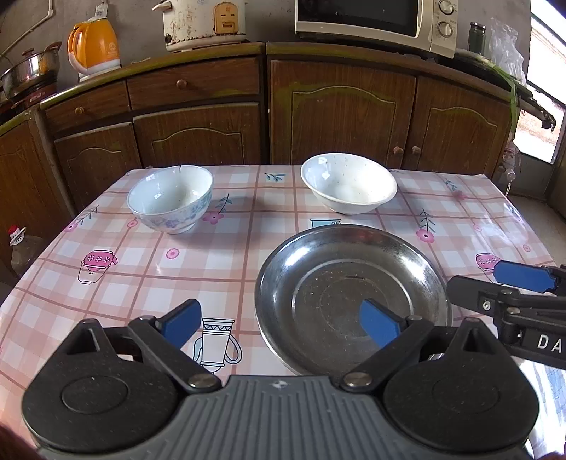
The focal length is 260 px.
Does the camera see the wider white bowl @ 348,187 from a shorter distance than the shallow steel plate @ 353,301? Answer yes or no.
No
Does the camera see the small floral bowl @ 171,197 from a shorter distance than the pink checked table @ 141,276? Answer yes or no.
No
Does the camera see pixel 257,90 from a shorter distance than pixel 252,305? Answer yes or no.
No
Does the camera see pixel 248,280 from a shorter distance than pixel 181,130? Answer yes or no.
Yes
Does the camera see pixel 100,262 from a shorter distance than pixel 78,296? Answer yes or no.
No
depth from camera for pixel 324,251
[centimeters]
32.4
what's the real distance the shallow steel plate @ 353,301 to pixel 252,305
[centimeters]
11.3
